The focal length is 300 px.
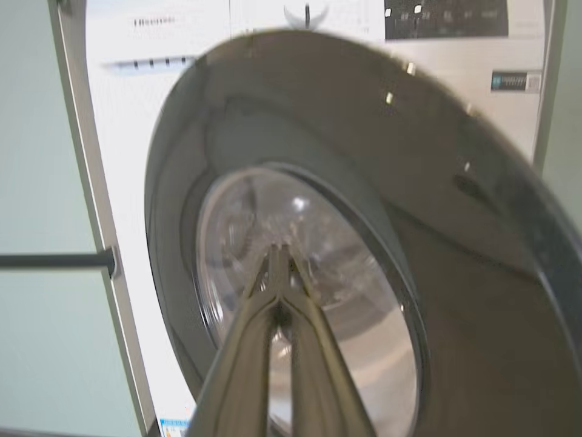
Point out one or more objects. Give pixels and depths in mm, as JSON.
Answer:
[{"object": "dark horizontal bar", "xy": [3, 261], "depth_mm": 471}]

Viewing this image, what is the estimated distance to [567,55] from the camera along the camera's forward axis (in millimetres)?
359

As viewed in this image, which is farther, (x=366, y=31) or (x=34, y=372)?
(x=34, y=372)

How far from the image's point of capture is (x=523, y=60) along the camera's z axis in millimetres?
364

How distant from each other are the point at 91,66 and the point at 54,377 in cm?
56.4

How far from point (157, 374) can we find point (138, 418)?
125 mm

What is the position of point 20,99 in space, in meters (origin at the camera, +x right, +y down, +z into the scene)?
(-0.379, -0.167, 0.389)

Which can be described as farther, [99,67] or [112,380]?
[112,380]

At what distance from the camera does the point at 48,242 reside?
0.458 m

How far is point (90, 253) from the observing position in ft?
1.520

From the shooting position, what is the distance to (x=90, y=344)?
1.699ft

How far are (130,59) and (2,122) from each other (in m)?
0.221

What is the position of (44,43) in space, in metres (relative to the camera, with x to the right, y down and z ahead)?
(-0.323, -0.230, 0.360)

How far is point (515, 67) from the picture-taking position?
0.366 meters

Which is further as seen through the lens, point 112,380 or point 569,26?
point 112,380

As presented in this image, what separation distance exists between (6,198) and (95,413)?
439 millimetres

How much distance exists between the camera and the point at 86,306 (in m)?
0.493

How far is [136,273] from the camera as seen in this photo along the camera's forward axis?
0.471 metres
